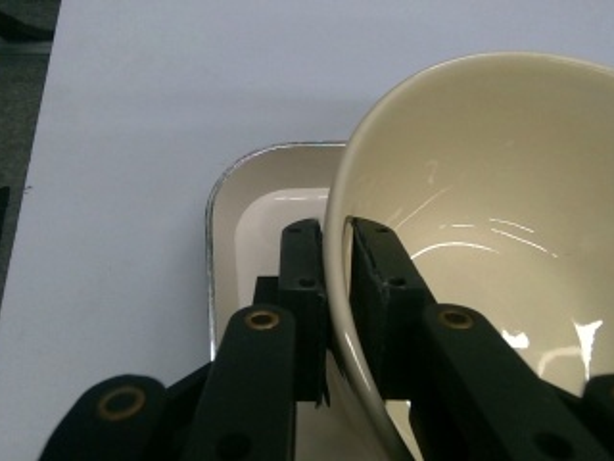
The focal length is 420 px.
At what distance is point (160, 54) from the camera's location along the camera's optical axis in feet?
0.589

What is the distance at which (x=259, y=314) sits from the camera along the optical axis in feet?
0.232

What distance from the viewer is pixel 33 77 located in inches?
37.14

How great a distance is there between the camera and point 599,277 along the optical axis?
0.131m

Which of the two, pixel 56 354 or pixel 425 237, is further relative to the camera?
pixel 425 237

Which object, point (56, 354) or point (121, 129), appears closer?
point (56, 354)

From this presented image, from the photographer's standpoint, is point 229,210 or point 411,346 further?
point 229,210

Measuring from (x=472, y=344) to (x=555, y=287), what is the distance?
0.309ft

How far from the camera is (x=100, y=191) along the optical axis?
5.69 inches

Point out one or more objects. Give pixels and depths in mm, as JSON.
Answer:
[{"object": "bowl", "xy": [519, 210], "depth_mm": 136}]

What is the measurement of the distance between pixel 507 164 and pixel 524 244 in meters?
0.034

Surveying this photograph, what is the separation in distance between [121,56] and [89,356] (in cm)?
12.6

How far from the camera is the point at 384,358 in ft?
0.246

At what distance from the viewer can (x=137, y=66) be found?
0.174 m

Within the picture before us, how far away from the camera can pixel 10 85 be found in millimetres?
924

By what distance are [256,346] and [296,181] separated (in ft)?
0.316

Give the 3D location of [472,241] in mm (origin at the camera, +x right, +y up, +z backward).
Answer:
(56, -4, -144)

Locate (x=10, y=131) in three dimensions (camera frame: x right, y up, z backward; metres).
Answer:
(-0.640, 0.213, -0.870)
